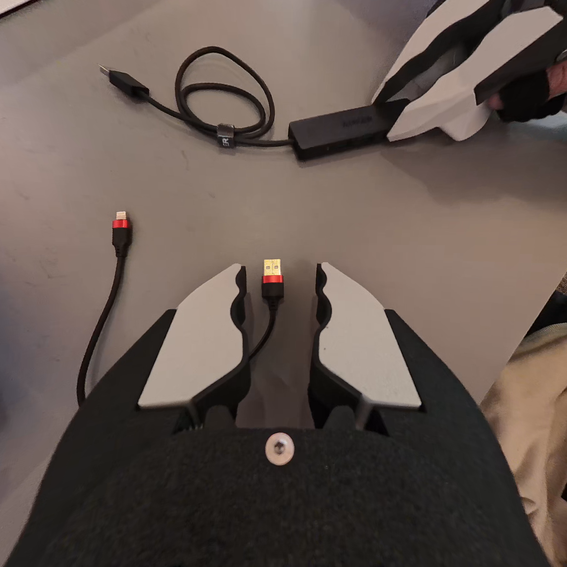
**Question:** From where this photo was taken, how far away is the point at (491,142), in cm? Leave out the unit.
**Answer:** 21.2

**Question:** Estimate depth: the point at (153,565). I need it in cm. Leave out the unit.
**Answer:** 3.6

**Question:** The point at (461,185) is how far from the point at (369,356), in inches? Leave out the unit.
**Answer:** 8.0

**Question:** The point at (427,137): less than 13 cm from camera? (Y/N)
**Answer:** N.

